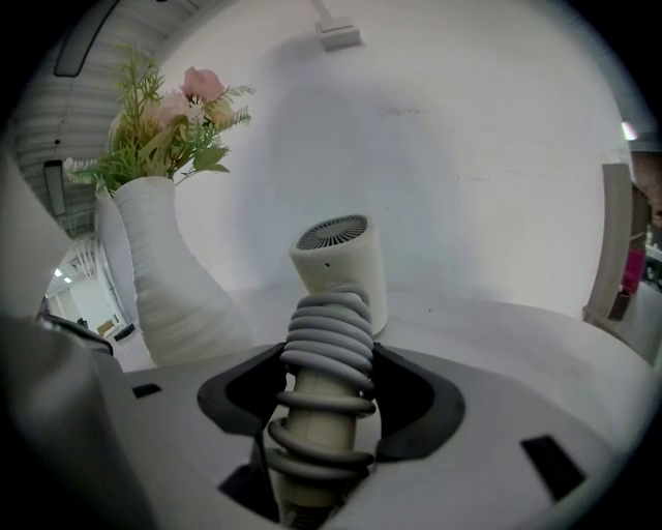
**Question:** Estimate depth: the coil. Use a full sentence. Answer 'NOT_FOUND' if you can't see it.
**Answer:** The z-distance from the camera to the coil is 7.0 centimetres.

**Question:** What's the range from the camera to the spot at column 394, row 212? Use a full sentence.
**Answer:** The camera sees the spot at column 394, row 212 at a depth of 27.0 centimetres.

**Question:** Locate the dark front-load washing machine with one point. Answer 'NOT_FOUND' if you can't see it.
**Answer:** NOT_FOUND

